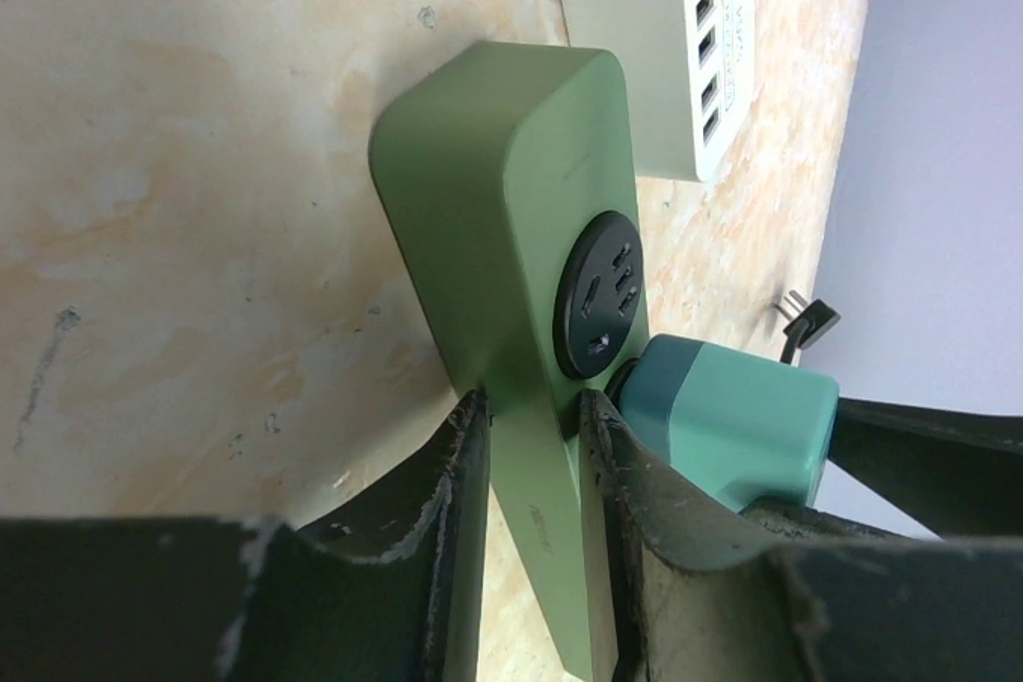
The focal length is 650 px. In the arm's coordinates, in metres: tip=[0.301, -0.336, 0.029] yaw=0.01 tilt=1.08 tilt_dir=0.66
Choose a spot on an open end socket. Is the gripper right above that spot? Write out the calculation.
Open end socket: at (604, 293)
Going straight down, the gripper lands at: (532, 404)
Gap right in the image ≈ 0.004 m
Gap up in the image ≈ 0.027 m
Image right, in the arm's axes = (cos(yaw), sin(yaw)) = (cos(0.01), sin(0.01)) = (1.000, 0.010)
Image up, in the arm's axes = (-sin(yaw), cos(yaw)) = (-0.010, 1.000)
Move = gap right × image right + gap up × image up = 0.004 × (1.000, 0.010) + 0.027 × (-0.010, 1.000) = (0.004, 0.027) m
Goal = tip + move = (0.301, -0.336) + (0.004, 0.027) = (0.305, -0.309) m
Distance to move = √(0.004² + 0.027²) = 0.027 m
Lined up (within 0.02 m)? 0.027 ≥ 0.02, so no
